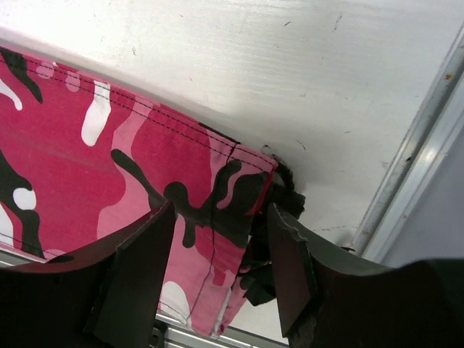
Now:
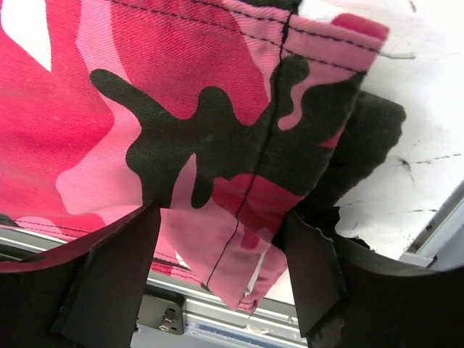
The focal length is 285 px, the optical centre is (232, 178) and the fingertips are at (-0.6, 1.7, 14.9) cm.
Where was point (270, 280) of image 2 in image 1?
[234, 310]
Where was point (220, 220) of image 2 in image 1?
[199, 263]
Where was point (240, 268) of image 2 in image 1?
[214, 299]
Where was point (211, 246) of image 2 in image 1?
[194, 282]
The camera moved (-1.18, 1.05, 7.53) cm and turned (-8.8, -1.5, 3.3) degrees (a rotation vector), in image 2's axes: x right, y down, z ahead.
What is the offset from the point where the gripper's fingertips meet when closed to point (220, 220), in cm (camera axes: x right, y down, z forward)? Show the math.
In image 1: (199, 263)
Lens distortion: small, but the shift is too small to rely on once the turn is undone
Depth by eye: about 14.2 cm
Right of the camera = (x - centre x) * depth / focal length = (220 - 232) * 14.2 / 285 = -0.6 cm
Down from the camera = (y - centre y) * depth / focal length = (220 - 178) * 14.2 / 285 = 2.1 cm
From the fingertips = (right, down, depth) - fingertips = (-0.6, 2.1, 14.2) - (-0.6, 1.7, 14.9) = (0.0, 0.4, -0.7) cm
Between the fingers? yes
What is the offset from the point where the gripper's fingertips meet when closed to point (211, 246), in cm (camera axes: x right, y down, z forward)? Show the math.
In image 1: (194, 282)
Lens distortion: small, but the shift is too small to rely on once the turn is undone
Depth by eye: about 15.5 cm
Right of the camera = (x - centre x) * depth / focal length = (211 - 232) * 15.5 / 285 = -1.1 cm
Down from the camera = (y - centre y) * depth / focal length = (246 - 178) * 15.5 / 285 = 3.7 cm
From the fingertips = (right, down, depth) - fingertips = (-1.1, 3.7, 15.5) - (-0.6, 1.7, 14.9) = (-0.5, 2.0, 0.6) cm
Between the fingers? maybe
